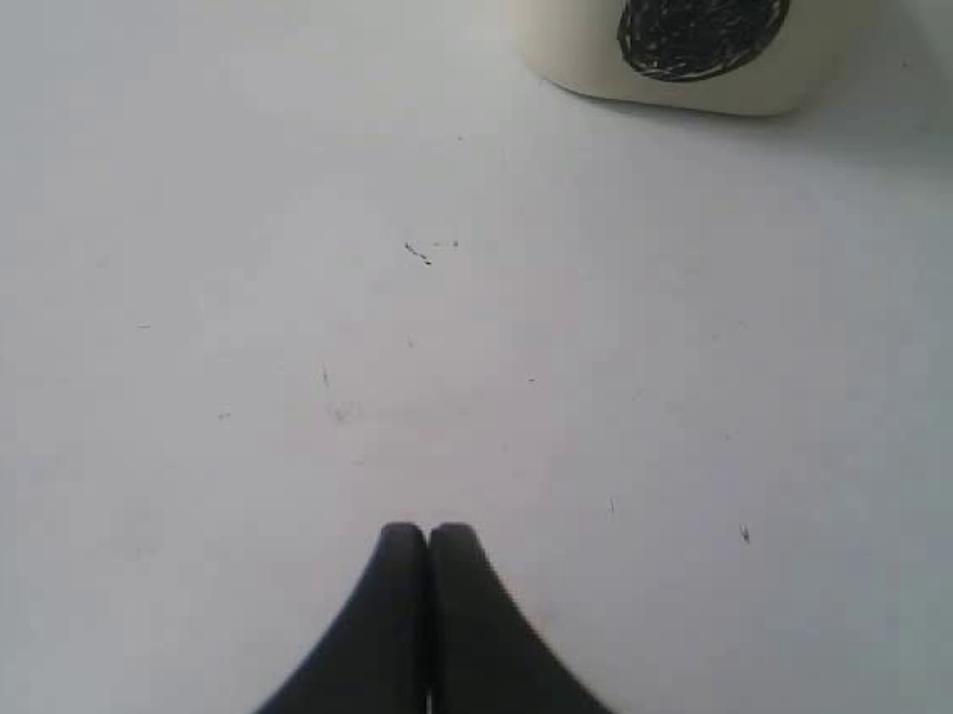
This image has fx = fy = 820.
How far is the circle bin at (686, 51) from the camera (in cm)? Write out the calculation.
Real size ≈ 13.9 cm
Edge pixels: (524, 57), (838, 57)
Size in the image = 838 - 524 = 314 px
Depth = focal length × real size / size in the image = 820 × 13.9 / 314 = 36.3 cm
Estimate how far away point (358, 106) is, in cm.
37.1
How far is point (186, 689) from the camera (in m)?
0.210
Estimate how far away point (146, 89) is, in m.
0.360
